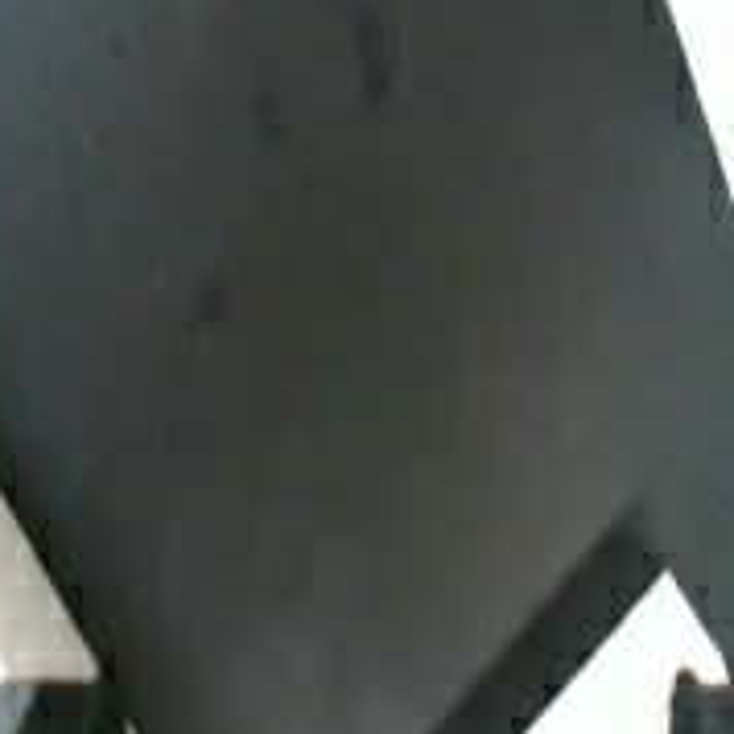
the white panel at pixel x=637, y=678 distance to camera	8.4 inches
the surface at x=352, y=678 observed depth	8.2 inches
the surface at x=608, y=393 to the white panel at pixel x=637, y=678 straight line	2.2 inches
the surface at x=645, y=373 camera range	7.8 inches
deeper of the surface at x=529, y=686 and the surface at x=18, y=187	the surface at x=529, y=686
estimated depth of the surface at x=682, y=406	7.9 inches
